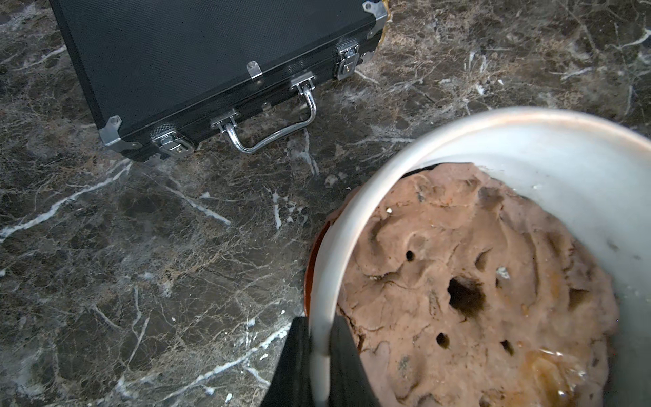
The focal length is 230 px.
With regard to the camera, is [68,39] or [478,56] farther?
[478,56]

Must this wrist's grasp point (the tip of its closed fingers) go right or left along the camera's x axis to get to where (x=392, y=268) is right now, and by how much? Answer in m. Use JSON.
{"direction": "right", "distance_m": 0.040}

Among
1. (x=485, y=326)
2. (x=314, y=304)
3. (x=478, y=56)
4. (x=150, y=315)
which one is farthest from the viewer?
(x=478, y=56)

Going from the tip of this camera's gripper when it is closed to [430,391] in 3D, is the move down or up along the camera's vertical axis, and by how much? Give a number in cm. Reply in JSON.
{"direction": "down", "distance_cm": 4.8}

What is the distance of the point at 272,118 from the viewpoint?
0.899 ft

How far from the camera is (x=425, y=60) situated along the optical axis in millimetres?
292

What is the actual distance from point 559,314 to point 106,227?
1.277ft

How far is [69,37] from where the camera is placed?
21.6 centimetres

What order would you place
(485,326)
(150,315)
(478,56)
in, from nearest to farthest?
(485,326) → (150,315) → (478,56)

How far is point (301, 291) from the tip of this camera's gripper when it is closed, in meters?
0.160

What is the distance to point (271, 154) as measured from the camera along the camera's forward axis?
0.879ft

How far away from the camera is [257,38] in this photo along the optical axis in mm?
222

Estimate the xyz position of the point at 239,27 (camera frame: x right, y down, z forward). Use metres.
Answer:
(-0.079, -0.156, 0.223)

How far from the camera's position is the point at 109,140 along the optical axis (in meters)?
0.201

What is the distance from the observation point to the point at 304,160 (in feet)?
0.880

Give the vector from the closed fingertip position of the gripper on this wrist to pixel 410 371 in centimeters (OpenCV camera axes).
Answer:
(5.0, 3.9, 3.0)

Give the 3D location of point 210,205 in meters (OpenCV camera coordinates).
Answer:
(-0.123, 0.009, 0.257)

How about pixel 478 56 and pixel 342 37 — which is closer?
pixel 342 37

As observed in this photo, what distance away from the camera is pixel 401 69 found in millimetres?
289

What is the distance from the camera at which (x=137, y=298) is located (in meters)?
0.240

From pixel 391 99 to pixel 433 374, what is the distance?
10.21 inches

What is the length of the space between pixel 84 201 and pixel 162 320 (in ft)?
0.499

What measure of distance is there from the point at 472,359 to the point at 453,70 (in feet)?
0.987

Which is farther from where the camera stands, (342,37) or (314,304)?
(342,37)

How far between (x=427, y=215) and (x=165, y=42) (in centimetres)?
27.2

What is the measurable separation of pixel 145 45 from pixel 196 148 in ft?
0.320

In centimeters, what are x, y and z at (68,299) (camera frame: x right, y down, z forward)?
(-26.3, 10.0, 23.8)
